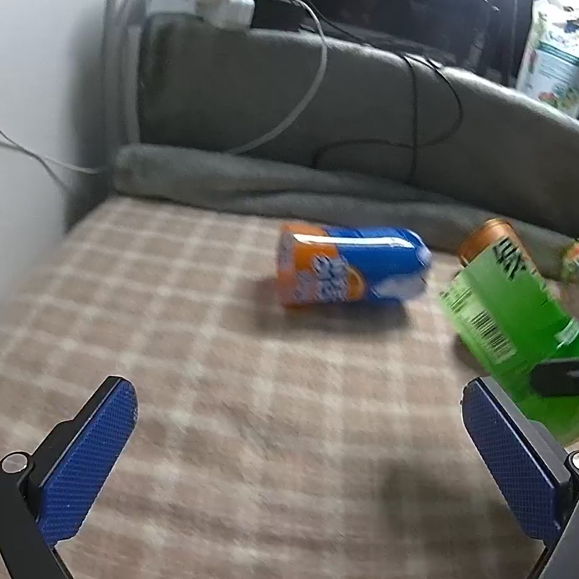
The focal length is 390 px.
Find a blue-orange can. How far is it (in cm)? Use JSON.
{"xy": [324, 264], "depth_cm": 28.8}
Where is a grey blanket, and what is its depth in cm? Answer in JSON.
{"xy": [214, 181], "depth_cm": 40.5}
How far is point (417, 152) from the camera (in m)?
0.418
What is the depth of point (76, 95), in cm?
35.6
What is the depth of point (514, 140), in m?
0.394
